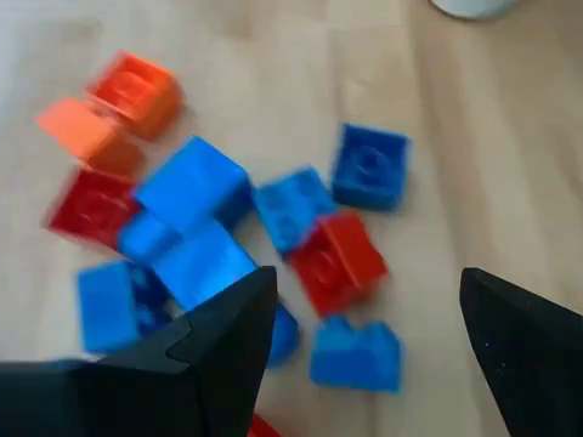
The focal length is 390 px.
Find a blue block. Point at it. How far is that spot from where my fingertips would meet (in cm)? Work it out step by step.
Where the fingertips would meet: pixel (370, 291), depth ≈ 11.0 cm
Blue block: pixel (369, 174), depth ≈ 17.5 cm
Forward = object depth - fingertip depth = 17.5 - 11.0 = 6.5 cm
Right of the fingertips ≈ 0.6 cm
Down from the fingertips ≈ -4.1 cm
Total distance = sqrt(forward^2 + right^2 + down^2) = sqrt(6.5^2 + 0.6^2 + (-4.1)^2) = 7.7 cm
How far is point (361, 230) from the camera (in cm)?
15.8
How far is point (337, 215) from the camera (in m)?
0.158
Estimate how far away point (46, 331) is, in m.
0.169
